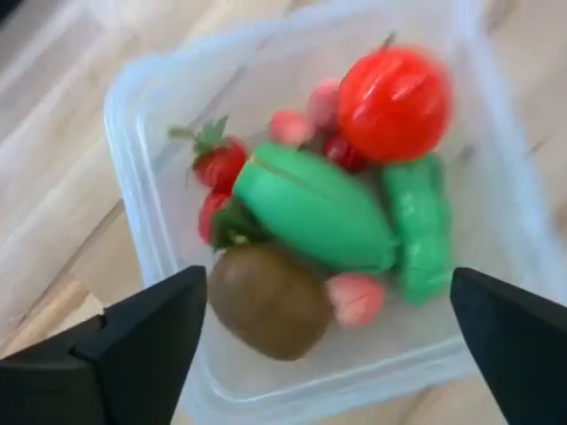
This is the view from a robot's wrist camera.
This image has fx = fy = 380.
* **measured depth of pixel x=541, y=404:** 7 cm
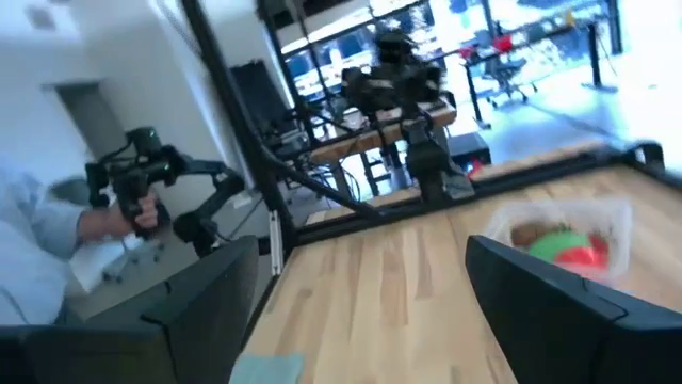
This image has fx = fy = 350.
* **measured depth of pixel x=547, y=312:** 7 cm
